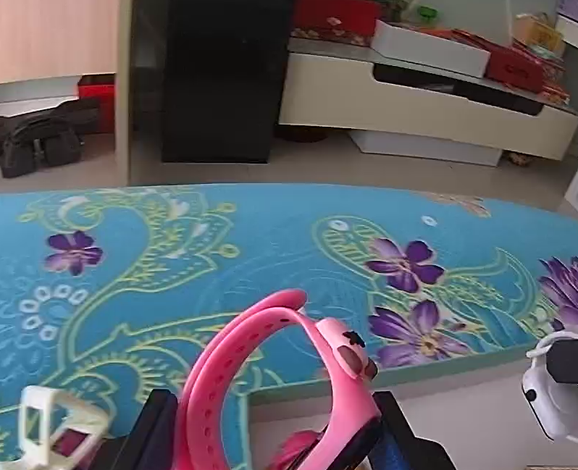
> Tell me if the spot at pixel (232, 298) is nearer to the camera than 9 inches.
no
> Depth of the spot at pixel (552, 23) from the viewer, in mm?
approximately 1656 millimetres
